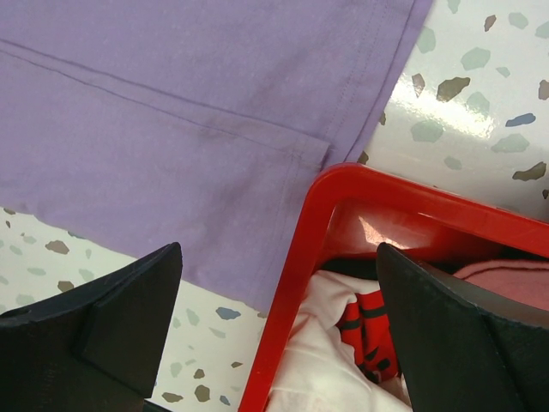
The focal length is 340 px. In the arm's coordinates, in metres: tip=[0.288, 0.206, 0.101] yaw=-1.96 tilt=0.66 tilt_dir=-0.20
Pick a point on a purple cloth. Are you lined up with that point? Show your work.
Purple cloth: at (184, 122)
Going straight down, the gripper lands at: (297, 208)
Error right in the image ≈ -0.078 m
Error up in the image ≈ 0.058 m
Image right, in the arm's axes = (cos(yaw), sin(yaw)) = (cos(-1.96), sin(-1.96)) = (-0.379, -0.925)
Image up, in the arm's axes = (-sin(yaw), cos(yaw)) = (0.925, -0.379)
Move = error right * image right + error up * image up = -0.078 * (-0.379, -0.925) + 0.058 * (0.925, -0.379) = (0.083, 0.050) m
Goal = tip + move = (0.288, 0.206) + (0.083, 0.050) = (0.371, 0.256) m
Length of the move = sqrt(0.083^2 + 0.050^2) = 0.097 m
Lined up (within 0.02 m)? 0.097 >= 0.02, so no
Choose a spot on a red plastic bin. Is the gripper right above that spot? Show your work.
Red plastic bin: at (358, 208)
Going straight down, the gripper lands at: (297, 208)
Error right in the image ≈ 0.041 m
Error up in the image ≈ 0.002 m
Image right, in the arm's axes = (cos(yaw), sin(yaw)) = (cos(-1.96), sin(-1.96)) = (-0.379, -0.925)
Image up, in the arm's axes = (-sin(yaw), cos(yaw)) = (0.925, -0.379)
Move = error right * image right + error up * image up = 0.041 * (-0.379, -0.925) + 0.002 * (0.925, -0.379) = (-0.014, -0.039) m
Goal = tip + move = (0.288, 0.206) + (-0.014, -0.039) = (0.274, 0.167) m
Length of the move = sqrt((-0.014)^2 + (-0.039)^2) = 0.041 m
Lined up (within 0.02 m)? 0.041 >= 0.02, so no
